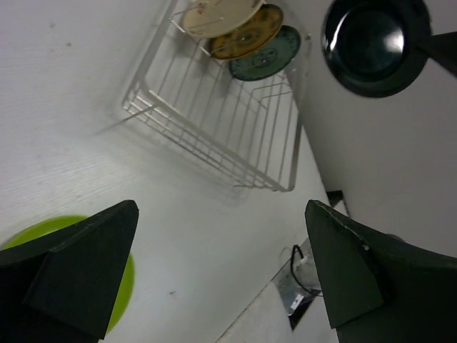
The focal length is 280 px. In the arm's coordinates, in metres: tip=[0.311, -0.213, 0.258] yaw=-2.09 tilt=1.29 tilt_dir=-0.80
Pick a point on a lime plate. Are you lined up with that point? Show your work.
Lime plate: at (48, 226)
Going straight down, the gripper lands at: (72, 234)
Offset right in the picture ≈ -0.029 m
Offset up in the picture ≈ 0.005 m
Picture right, in the arm's axes = (cos(yaw), sin(yaw)) = (cos(-2.09), sin(-2.09)) = (-0.496, -0.868)
Picture up, in the arm's axes = (-sin(yaw), cos(yaw)) = (0.868, -0.496)
Move = offset right × picture right + offset up × picture up = -0.029 × (-0.496, -0.868) + 0.005 × (0.868, -0.496) = (0.019, 0.023) m
Goal = tip + move = (0.311, -0.213) + (0.019, 0.023) = (0.330, -0.190) m
Distance to move = √(0.019² + 0.023²) = 0.030 m
Lined up (within 0.02 m)? 0.030 ≥ 0.02, so no
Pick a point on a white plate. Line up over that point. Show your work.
White plate: at (211, 18)
Going straight down, the gripper lands at: (72, 234)
Offset right in the picture ≈ 0.139 m
Offset up in the picture ≈ 0.363 m
Picture right, in the arm's axes = (cos(yaw), sin(yaw)) = (cos(-2.09), sin(-2.09)) = (-0.496, -0.868)
Picture up, in the arm's axes = (-sin(yaw), cos(yaw)) = (0.868, -0.496)
Move = offset right × picture right + offset up × picture up = 0.139 × (-0.496, -0.868) + 0.363 × (0.868, -0.496) = (0.246, -0.301) m
Goal = tip + move = (0.311, -0.213) + (0.246, -0.301) = (0.557, -0.514) m
Distance to move = √(0.246² + (-0.301)²) = 0.389 m
Lined up already (within 0.02 m)? 0.389 ≥ 0.02, so no
